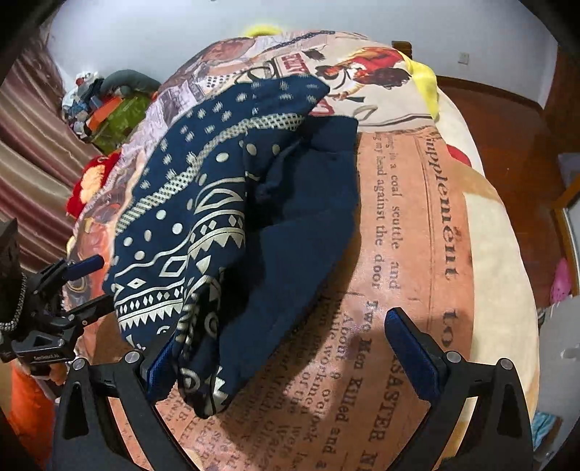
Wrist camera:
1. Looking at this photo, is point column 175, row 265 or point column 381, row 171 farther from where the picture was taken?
Point column 381, row 171.
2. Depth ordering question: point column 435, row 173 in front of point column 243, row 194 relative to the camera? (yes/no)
No.
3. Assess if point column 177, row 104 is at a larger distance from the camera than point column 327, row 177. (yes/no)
Yes.
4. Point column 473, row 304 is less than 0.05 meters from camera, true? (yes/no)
No.
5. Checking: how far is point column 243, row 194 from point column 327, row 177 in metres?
Roughly 0.065 meters.
